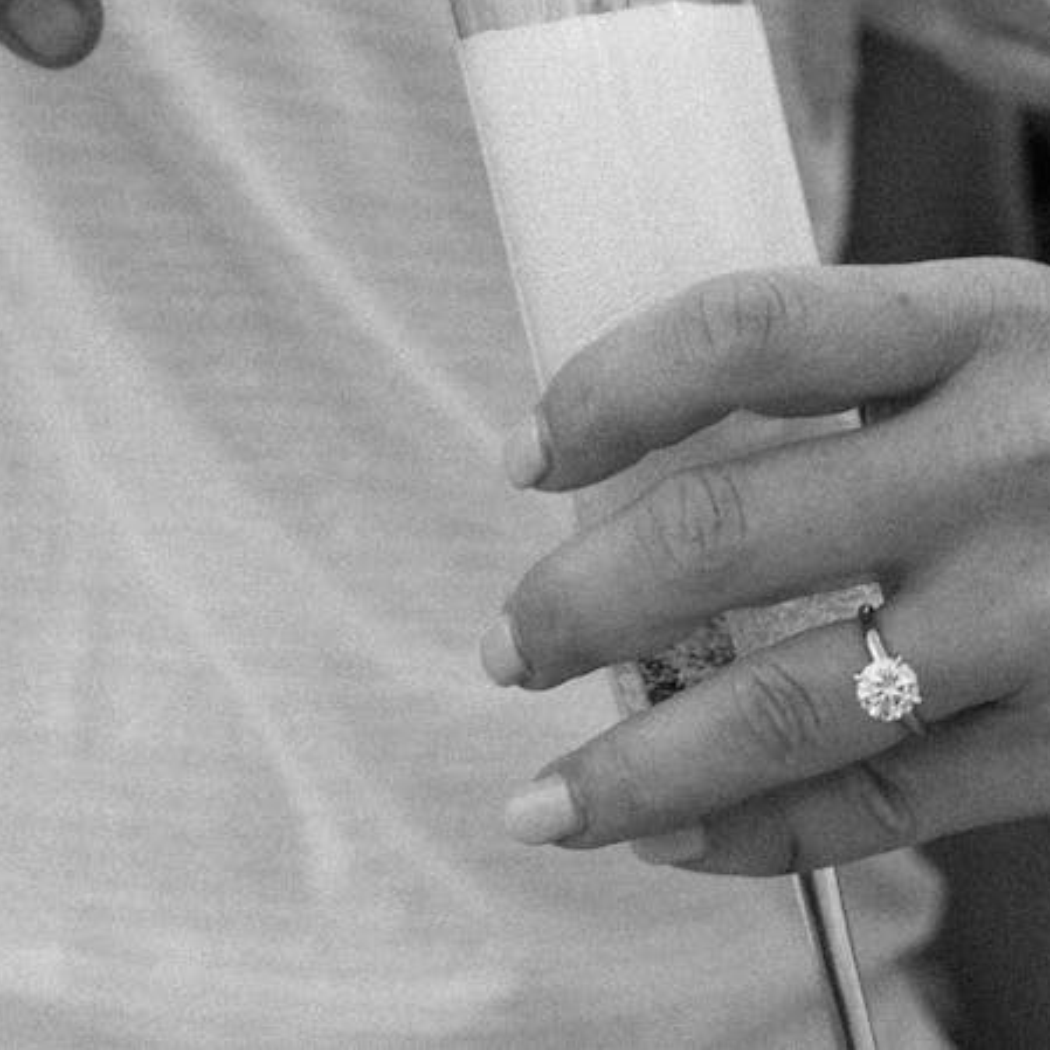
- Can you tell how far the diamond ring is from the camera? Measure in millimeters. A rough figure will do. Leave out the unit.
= 500
